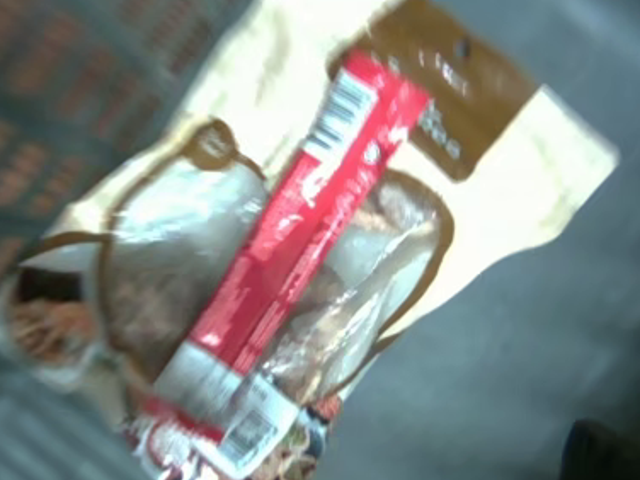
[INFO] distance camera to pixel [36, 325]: 20.3 centimeters
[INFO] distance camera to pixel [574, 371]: 24.4 centimeters
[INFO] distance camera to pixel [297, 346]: 21.1 centimeters
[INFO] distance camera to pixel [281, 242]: 20.6 centimeters
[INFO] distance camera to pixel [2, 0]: 12.4 centimeters
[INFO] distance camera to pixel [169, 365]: 20.3 centimeters
